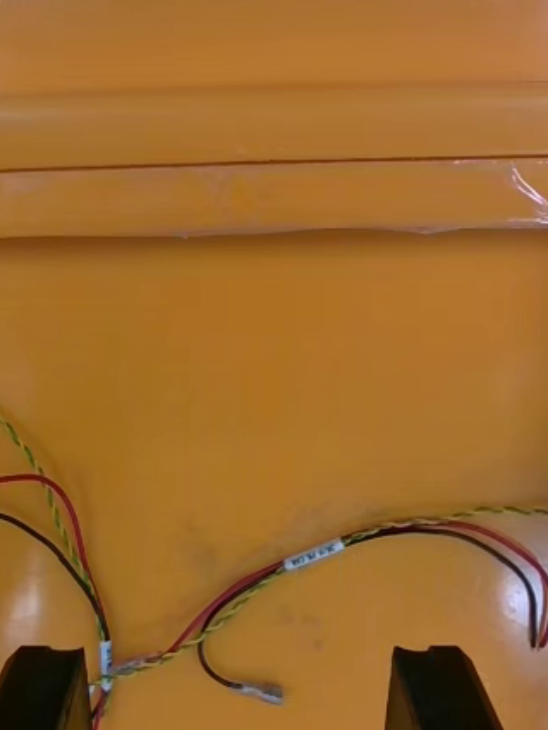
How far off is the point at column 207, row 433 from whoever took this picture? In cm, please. The point at column 207, row 433 sits about 24.3 centimeters away.
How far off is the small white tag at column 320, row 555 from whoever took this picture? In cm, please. The small white tag at column 320, row 555 sits about 25.9 centimeters away.
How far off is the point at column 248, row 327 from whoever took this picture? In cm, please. The point at column 248, row 327 sits about 23.1 centimeters away.
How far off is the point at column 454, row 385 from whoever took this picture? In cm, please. The point at column 454, row 385 sits about 24.1 centimeters away.
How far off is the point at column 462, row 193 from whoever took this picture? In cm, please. The point at column 462, row 193 sits about 15.6 centimeters away.
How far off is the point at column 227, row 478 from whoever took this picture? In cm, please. The point at column 227, row 478 sits about 24.9 centimeters away.
